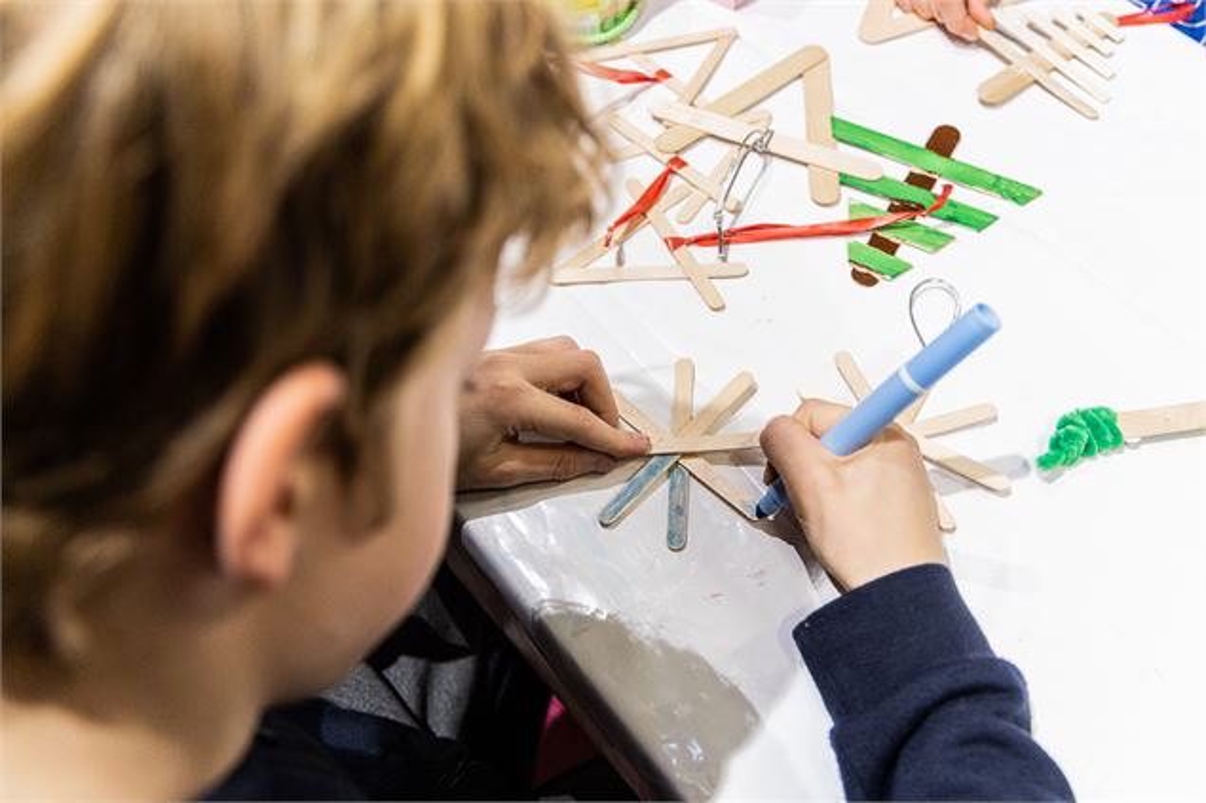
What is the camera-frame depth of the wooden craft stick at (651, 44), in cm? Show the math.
Opposite edges: (582, 58), (736, 31)
True size across the view ≈ 14.2 cm
Size in pixels = √((736 - 582)² + (58 - 31)²) = 156 px
Focal length ≈ 1000 px
Depth = focal length × true size / size in pixels = 1000 × 14.2 / 156 = 91.0 cm
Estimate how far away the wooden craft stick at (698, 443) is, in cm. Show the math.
Opposite edges: (651, 447), (759, 441)
True size across the view ≈ 7.4 cm
Size in pixels = √((759 - 651)² + (447 - 441)²) = 108 px
Depth = focal length × true size / size in pixels = 1000 × 7.4 / 108 = 68.5 cm
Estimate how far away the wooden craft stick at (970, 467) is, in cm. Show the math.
Opposite edges: (920, 447), (1011, 489)
True size across the view ≈ 6.8 cm
Size in pixels = √((1011 - 920)² + (489 - 447)²) = 100 px
Depth = focal length × true size / size in pixels = 1000 × 6.8 / 100 = 68.0 cm
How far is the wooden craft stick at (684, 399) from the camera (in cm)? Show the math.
Opposite edges: (684, 357), (681, 431)
True size across the view ≈ 5.2 cm
Size in pixels = √((684 - 681)² + (431 - 357)²) = 74 px
Depth = focal length × true size / size in pixels = 1000 × 5.2 / 74 = 70.3 cm
